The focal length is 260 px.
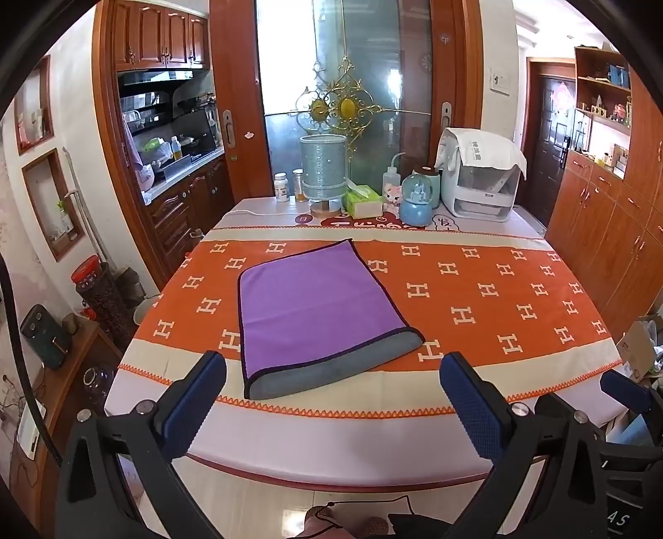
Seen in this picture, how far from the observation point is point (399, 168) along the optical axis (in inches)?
34.17

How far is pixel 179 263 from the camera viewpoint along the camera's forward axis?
154.3cm

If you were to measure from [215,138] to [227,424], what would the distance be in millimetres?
2518

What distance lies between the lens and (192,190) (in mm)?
1634

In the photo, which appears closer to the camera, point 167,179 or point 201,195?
point 167,179

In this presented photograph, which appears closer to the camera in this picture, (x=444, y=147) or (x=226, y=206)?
(x=444, y=147)

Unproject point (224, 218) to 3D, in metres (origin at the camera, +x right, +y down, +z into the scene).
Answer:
(-0.373, -0.223, 0.830)

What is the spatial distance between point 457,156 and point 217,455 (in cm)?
89.8

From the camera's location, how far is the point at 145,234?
3.684 ft

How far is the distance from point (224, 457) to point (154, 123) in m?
2.54

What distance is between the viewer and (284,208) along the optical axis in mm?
850

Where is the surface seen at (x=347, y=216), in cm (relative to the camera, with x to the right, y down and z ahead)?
(5.4, -20.1, 77.8)

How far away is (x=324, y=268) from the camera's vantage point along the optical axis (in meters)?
0.57

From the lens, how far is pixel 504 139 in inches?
23.13

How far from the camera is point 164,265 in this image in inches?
51.98

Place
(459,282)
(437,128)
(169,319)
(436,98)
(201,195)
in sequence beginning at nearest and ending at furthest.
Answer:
(169,319) → (459,282) → (436,98) → (437,128) → (201,195)

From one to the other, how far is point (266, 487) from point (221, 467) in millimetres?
707

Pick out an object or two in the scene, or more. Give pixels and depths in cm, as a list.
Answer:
- orange H-patterned tablecloth [489, 299]: 47.8 cm
- white appliance [481, 174]: 66.1 cm
- green tissue box [365, 202]: 73.3 cm
- blue snow globe [417, 199]: 68.1 cm
